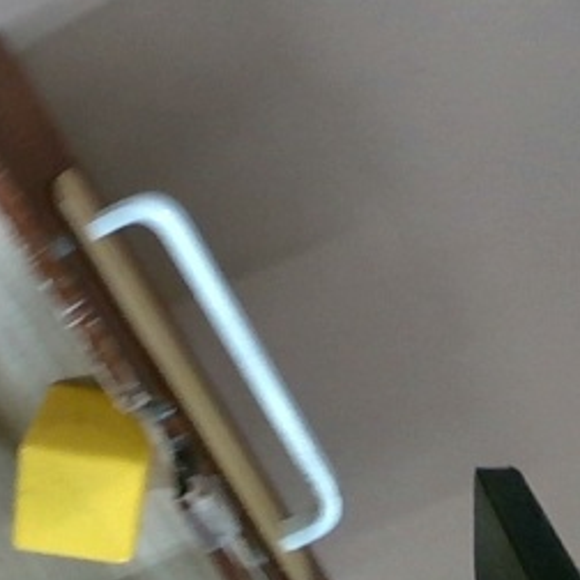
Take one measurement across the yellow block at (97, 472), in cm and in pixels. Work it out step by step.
Physical size ~ 4.9 cm
Endpoints: (20, 460), (145, 480)
Size in pixels = sqrt((145 - 20)**2 + (480 - 460)**2) = 127 px
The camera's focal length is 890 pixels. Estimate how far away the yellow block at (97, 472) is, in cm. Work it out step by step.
Distance = focal length * physical size / size in pixels = 890 * 4.9 / 127 = 34.3 cm
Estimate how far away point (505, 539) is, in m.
0.13
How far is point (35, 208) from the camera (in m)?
0.30
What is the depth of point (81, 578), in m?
0.41
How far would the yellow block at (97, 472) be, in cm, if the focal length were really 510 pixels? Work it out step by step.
Distance = focal length * physical size / size in pixels = 510 * 4.9 / 127 = 19.7 cm
